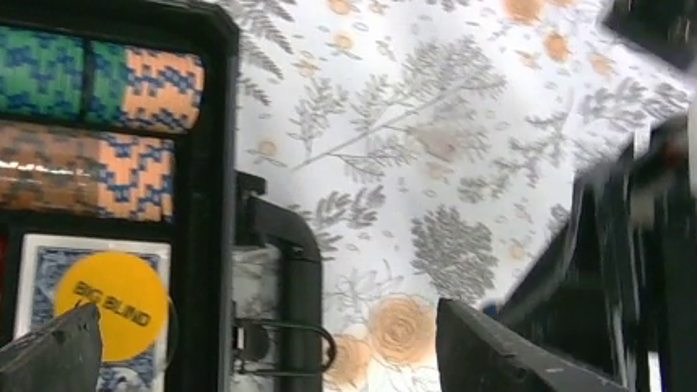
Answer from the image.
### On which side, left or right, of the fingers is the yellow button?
Going by the photo, left.

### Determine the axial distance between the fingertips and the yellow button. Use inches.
3.3 in more.

